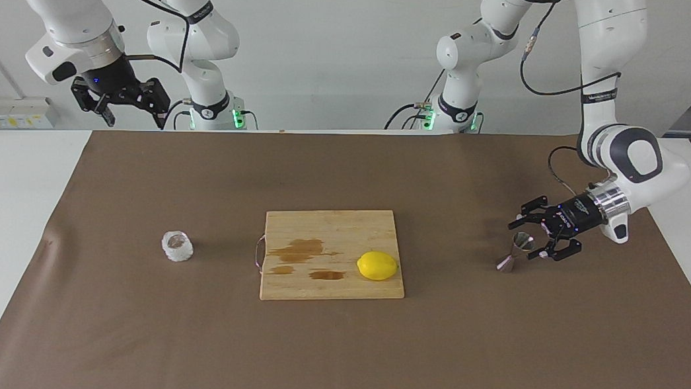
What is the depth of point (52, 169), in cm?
115.0
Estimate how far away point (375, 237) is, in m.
1.015
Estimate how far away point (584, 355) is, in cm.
86.4
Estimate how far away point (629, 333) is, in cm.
89.9
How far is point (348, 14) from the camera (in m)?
1.592
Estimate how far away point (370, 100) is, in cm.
194.1
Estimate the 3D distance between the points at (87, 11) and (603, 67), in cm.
91.2
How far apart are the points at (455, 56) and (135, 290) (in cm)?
100.8
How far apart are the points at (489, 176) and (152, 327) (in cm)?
95.2
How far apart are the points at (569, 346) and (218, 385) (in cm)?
74.7
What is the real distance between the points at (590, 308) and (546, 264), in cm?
12.9
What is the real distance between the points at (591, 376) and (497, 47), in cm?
84.2
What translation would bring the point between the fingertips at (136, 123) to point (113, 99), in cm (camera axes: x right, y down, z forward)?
-0.5, -2.5, -7.4
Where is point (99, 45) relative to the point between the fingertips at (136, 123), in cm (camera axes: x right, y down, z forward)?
3.8, -7.0, -19.2
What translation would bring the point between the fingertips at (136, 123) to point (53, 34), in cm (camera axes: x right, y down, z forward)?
-1.0, -7.4, -21.8
